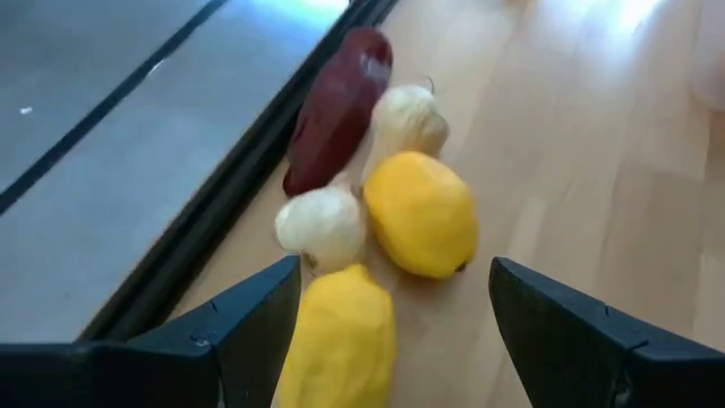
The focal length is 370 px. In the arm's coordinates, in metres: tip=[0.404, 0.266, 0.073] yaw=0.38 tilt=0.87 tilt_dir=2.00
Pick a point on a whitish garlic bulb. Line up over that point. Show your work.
Whitish garlic bulb: pixel (321, 231)
Spot straight below the gripper: (397, 312)
Error right in the picture ≈ -0.034 m
Error up in the picture ≈ 0.036 m
Picture right, in the arm's axes = (cos(yaw), sin(yaw)) = (cos(0.38), sin(0.38)) = (0.929, 0.371)
Picture up, in the arm's axes = (-sin(yaw), cos(yaw)) = (-0.371, 0.929)
Move = error right * picture right + error up * picture up = -0.034 * (0.929, 0.371) + 0.036 * (-0.371, 0.929) = (-0.045, 0.021) m
New position = tip + move = (0.404, 0.266) + (-0.045, 0.021) = (0.359, 0.287) m
Distance to move = sqrt((-0.045)^2 + 0.021^2) = 0.050 m
Lined up already (within 0.02 m)? 0.050 >= 0.02, so no
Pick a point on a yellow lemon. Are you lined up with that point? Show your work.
Yellow lemon: pixel (419, 197)
Spot straight below the gripper: (397, 312)
Error right in the picture ≈ 0.012 m
Error up in the picture ≈ 0.050 m
Picture right, in the arm's axes = (cos(yaw), sin(yaw)) = (cos(0.38), sin(0.38)) = (0.929, 0.371)
Picture up, in the arm's axes = (-sin(yaw), cos(yaw)) = (-0.371, 0.929)
Move = error right * picture right + error up * picture up = 0.012 * (0.929, 0.371) + 0.050 * (-0.371, 0.929) = (-0.007, 0.051) m
New position = tip + move = (0.404, 0.266) + (-0.007, 0.051) = (0.397, 0.317) m
Distance to move = sqrt((-0.007)^2 + 0.051^2) = 0.051 m
Lined up (within 0.02 m)? 0.051 >= 0.02, so no
